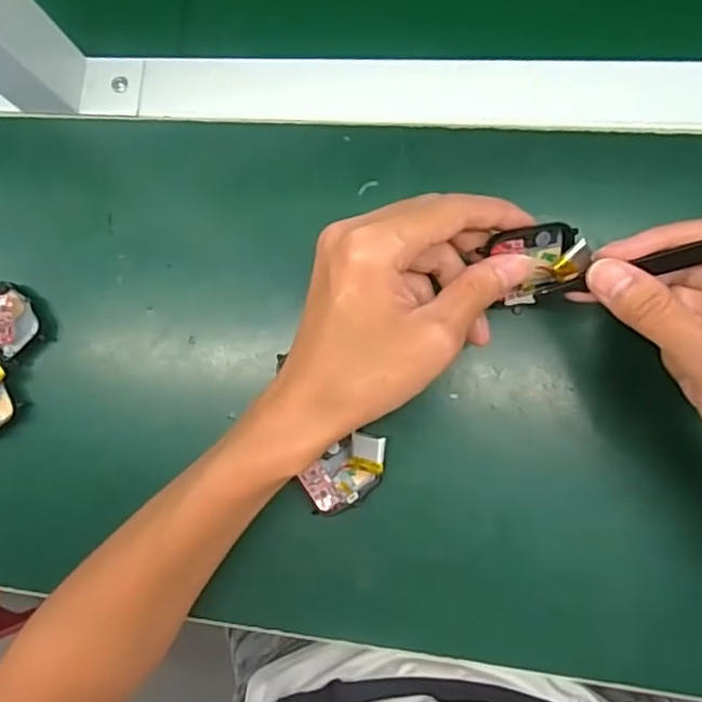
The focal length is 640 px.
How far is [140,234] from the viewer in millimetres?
384

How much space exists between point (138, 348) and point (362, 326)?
0.174 m

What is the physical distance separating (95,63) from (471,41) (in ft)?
1.306

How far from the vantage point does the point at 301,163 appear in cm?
38.3

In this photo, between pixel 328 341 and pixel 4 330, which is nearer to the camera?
pixel 328 341

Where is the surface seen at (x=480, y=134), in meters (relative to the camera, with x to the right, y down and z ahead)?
(0.074, -0.126, 0.376)

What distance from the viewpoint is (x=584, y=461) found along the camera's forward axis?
0.371m

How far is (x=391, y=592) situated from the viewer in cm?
36.8

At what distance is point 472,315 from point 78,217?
25.6cm

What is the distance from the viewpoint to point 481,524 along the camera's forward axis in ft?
1.198

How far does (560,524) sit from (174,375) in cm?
23.5

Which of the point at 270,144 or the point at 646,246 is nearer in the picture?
the point at 646,246

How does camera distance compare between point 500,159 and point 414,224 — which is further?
point 500,159

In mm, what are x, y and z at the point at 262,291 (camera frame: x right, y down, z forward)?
(-54, -36, 379)

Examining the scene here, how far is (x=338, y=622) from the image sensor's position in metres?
0.367

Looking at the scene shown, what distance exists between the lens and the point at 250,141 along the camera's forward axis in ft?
1.269

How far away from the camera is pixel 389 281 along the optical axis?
275mm

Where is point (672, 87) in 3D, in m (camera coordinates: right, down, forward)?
(0.293, -0.244, 0.612)

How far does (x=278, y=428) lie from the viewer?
0.957 ft

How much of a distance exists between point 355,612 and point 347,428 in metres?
0.138

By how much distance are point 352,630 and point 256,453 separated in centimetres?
13.9
